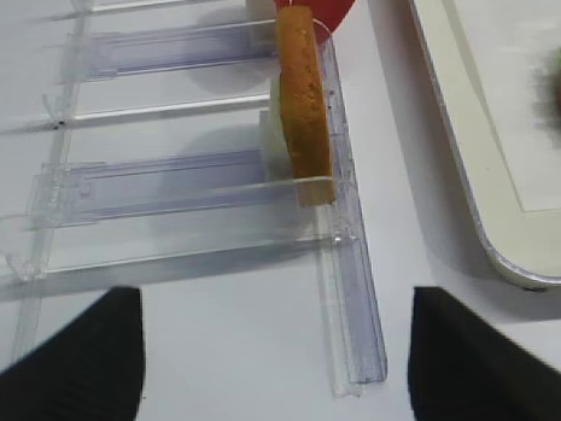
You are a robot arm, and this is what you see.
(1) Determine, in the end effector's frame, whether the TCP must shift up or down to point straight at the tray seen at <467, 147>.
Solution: down
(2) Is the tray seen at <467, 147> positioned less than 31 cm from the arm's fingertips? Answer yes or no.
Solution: yes
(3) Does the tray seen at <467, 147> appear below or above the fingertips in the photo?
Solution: above
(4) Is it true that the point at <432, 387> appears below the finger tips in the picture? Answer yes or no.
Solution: yes
